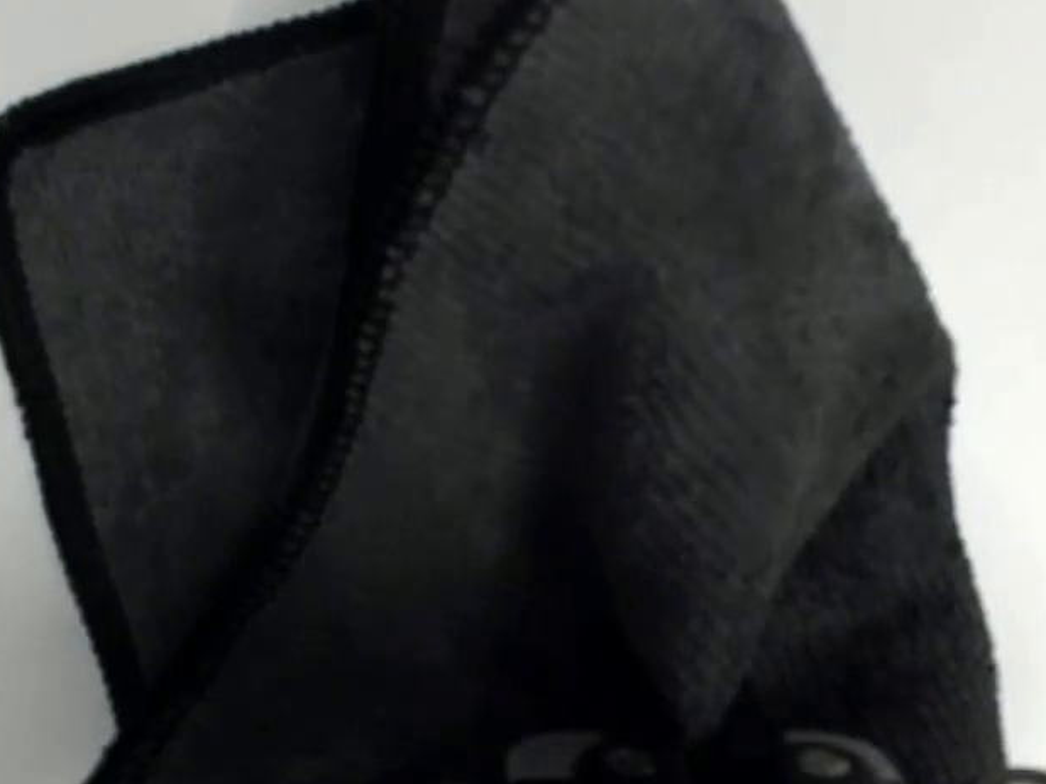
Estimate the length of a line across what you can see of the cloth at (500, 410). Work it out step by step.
Actual span ≈ 12.5 cm
Endpoints: (39, 477), (948, 345)
Span in pixels = √((948 − 39)² + (477 − 345)²) = 919 px
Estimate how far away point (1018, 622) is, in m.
0.198
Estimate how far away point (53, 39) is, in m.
0.194
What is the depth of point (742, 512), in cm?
13.7
